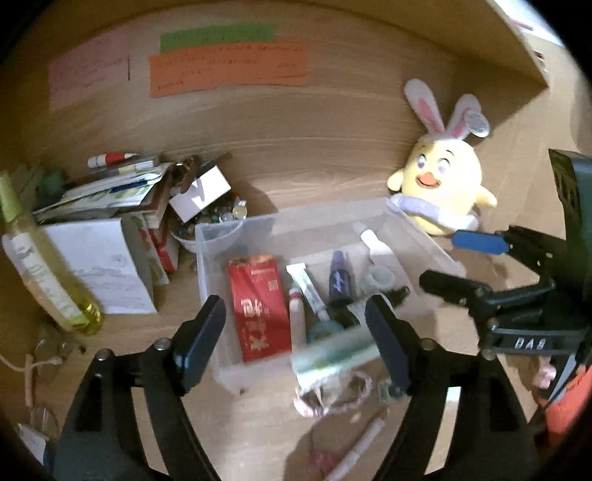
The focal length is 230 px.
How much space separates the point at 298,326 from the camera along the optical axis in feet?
0.70

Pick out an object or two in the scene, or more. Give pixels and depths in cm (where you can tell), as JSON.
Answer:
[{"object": "red packet", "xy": [259, 307], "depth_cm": 23.2}, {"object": "pen", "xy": [359, 448]}, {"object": "yellow bottle", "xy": [44, 270]}, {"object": "blurred pale green-white box", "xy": [333, 357]}, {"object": "dark purple bottle", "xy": [339, 281], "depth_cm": 24.7}, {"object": "clear plastic bin", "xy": [207, 259]}]

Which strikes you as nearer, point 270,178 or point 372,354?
point 372,354

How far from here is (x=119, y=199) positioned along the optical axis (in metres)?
0.17

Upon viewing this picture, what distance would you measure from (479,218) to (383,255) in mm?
248

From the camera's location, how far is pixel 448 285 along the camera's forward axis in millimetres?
124

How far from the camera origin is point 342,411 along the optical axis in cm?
16.2

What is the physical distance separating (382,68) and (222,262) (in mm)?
381

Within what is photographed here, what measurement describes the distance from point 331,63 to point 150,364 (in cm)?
36.7

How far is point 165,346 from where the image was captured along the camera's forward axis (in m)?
0.07

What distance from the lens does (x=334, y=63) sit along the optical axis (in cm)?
25.1

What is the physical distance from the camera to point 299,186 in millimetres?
372

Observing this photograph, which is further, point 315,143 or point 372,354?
point 315,143

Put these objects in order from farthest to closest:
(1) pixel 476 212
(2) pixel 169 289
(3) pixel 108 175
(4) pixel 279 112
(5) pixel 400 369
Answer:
1. (1) pixel 476 212
2. (4) pixel 279 112
3. (2) pixel 169 289
4. (3) pixel 108 175
5. (5) pixel 400 369

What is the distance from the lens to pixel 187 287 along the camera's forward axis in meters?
0.26

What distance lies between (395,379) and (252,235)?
0.22m

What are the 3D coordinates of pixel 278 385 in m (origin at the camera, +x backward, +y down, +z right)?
(-0.182, 0.138, -0.016)

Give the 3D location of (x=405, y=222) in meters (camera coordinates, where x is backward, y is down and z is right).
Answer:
(-0.279, -0.022, 0.147)
